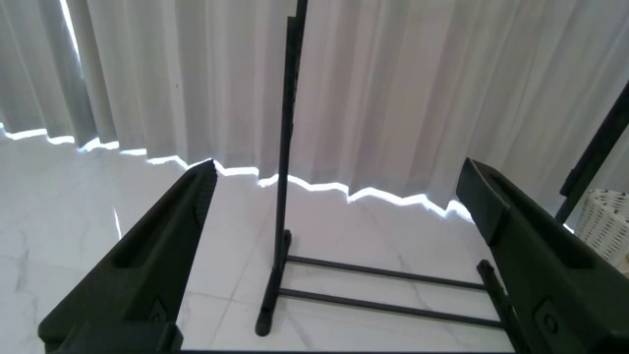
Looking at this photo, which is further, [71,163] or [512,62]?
[71,163]

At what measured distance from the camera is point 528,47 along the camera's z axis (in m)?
1.161

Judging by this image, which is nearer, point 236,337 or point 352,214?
point 236,337

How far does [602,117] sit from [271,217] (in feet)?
4.414

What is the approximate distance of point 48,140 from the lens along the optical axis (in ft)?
5.089

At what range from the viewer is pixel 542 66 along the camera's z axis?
3.868 feet

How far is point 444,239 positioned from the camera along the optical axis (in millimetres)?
1271

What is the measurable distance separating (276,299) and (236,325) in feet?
0.438

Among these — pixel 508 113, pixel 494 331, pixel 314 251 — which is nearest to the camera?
pixel 494 331

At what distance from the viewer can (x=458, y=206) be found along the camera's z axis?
147.4 cm

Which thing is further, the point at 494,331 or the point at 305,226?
the point at 305,226

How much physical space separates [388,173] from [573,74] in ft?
2.553

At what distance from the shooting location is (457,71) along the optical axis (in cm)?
123.8

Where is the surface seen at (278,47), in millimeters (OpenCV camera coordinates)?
(-139, -529, 1285)

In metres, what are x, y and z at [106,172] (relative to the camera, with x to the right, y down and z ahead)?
(-0.896, -0.029, 1.378)

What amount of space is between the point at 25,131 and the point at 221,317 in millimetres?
1522

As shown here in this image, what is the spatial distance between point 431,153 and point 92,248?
1.325 meters

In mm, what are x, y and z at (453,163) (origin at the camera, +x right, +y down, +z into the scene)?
(606, -66, 1380)

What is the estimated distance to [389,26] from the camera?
3.937ft

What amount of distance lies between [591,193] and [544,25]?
0.672 metres

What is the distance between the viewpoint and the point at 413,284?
1.048 metres

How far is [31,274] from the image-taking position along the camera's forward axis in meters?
0.892

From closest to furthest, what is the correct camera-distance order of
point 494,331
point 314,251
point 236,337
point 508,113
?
point 236,337 < point 494,331 < point 314,251 < point 508,113
